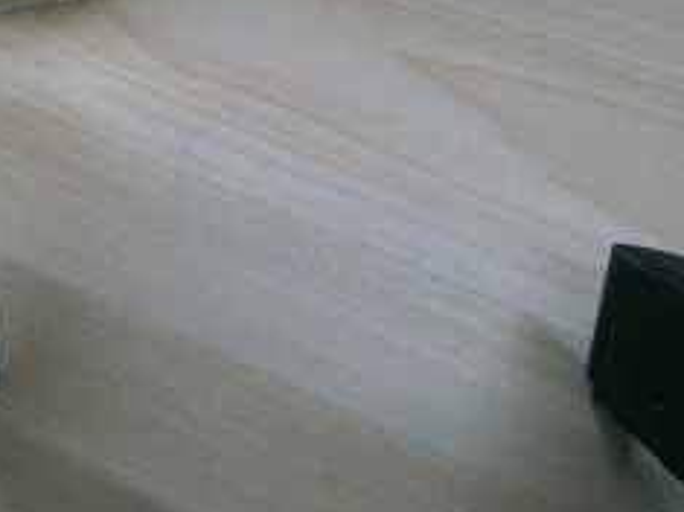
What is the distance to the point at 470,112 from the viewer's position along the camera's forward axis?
0.407 feet

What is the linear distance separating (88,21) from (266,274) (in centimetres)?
6.7

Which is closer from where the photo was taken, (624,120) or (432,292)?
(432,292)

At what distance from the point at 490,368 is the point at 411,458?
0.063 feet

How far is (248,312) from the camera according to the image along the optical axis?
3.99 inches

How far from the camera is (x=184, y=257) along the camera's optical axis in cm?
10.3

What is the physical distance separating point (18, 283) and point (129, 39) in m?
0.055

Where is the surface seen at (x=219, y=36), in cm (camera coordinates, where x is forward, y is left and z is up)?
(12.4, 2.5, 4.5)

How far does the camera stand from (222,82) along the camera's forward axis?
4.70 inches

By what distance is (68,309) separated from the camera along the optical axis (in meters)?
0.097

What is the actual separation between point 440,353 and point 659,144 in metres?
0.060

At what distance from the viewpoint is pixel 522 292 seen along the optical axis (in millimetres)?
110

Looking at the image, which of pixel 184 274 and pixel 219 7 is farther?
pixel 219 7

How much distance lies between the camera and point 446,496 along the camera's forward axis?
95mm

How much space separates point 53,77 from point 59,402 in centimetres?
6.4

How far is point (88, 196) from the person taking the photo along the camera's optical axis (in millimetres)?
105

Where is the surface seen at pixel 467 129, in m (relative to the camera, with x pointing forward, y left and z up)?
(0.122, -0.023, 0.024)

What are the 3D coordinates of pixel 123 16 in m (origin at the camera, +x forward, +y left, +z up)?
(0.123, 0.045, 0.050)

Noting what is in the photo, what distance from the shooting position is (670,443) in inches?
3.21

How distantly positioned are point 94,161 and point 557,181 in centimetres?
8.3

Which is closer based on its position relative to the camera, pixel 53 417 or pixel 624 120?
pixel 53 417
